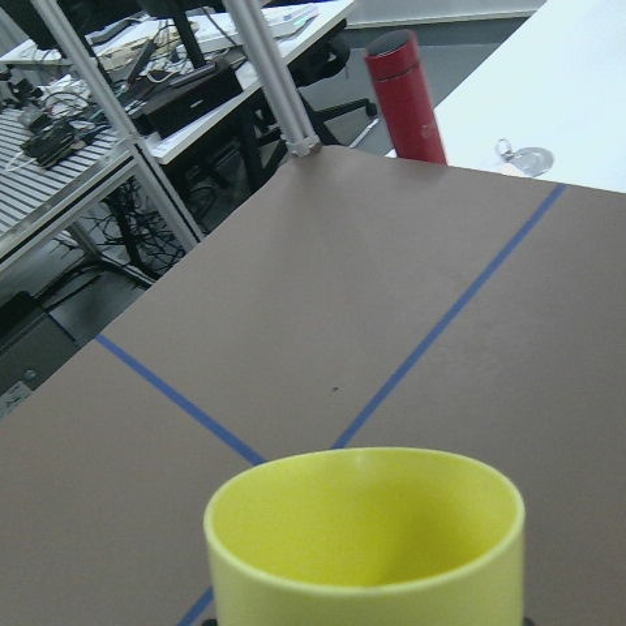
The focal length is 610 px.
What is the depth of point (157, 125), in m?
1.390
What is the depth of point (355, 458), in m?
0.164
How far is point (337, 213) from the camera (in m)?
0.746
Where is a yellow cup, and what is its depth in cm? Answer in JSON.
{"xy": [354, 535], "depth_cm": 16.2}
